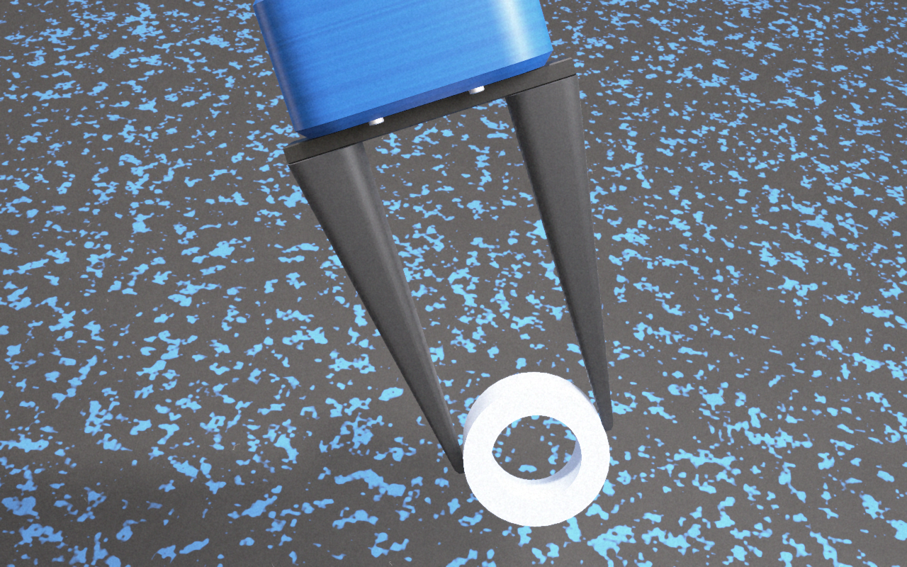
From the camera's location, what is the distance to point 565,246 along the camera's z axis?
37.4 cm

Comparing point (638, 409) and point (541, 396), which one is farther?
point (638, 409)

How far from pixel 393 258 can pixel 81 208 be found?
579mm

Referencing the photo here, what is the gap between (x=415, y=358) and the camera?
38.5 cm

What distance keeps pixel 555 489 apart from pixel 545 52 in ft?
0.508

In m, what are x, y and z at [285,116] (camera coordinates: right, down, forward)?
(-0.152, -0.151, 1.005)

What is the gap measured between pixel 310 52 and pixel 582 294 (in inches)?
4.77

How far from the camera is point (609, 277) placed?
856 millimetres

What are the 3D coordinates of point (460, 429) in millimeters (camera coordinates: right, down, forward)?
(4, 95, 726)

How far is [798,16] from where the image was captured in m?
1.224

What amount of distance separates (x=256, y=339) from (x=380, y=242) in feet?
1.398

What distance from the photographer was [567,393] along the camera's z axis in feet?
1.272

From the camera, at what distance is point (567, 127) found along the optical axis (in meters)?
0.362

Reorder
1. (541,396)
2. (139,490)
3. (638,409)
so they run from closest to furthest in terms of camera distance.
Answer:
(541,396)
(139,490)
(638,409)

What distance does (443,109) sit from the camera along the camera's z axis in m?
0.364

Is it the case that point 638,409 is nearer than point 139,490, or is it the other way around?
point 139,490

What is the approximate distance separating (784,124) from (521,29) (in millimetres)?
757

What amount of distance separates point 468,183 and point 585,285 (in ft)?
1.868

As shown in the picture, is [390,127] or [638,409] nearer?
[390,127]

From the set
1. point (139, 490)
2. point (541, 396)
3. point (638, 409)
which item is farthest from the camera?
point (638, 409)

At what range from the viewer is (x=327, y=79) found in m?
0.351

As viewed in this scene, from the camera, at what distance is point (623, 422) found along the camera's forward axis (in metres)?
0.739

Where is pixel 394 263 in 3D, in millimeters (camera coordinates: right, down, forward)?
(-20, -7, 377)
